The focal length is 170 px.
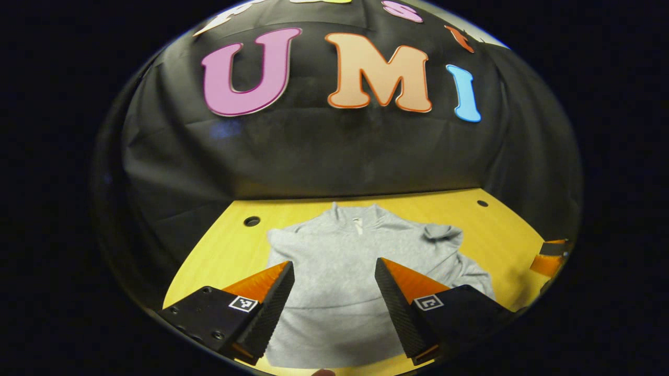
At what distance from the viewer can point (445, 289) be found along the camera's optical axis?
73mm

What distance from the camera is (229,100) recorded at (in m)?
0.326

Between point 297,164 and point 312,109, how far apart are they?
0.596 feet

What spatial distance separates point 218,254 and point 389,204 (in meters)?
0.513

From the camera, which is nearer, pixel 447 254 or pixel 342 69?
pixel 447 254

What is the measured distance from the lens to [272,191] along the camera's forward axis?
1.684 feet

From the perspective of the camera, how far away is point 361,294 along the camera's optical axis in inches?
8.22

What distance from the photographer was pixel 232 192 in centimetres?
49.7

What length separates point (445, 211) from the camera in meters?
0.448

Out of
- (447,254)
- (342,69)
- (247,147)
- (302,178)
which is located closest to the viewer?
(447,254)

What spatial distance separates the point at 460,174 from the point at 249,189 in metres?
0.770

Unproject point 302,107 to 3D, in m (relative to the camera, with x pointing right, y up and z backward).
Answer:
(-0.083, 0.241, -0.379)

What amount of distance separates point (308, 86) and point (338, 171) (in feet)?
0.961

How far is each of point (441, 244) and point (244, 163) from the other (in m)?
0.553

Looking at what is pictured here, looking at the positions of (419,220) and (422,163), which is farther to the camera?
(422,163)

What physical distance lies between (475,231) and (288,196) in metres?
0.600

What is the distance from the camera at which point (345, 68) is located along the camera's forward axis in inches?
12.91

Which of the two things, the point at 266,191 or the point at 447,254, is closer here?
the point at 447,254

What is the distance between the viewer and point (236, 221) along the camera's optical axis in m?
0.429

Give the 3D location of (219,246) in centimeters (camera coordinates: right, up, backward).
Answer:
(-29.0, -16.3, -32.8)

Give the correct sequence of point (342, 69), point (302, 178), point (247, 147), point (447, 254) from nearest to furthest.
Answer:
point (447, 254) < point (342, 69) < point (247, 147) < point (302, 178)

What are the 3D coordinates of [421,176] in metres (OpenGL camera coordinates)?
(0.301, 0.052, -0.523)

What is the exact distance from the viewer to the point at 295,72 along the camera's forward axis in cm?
31.8
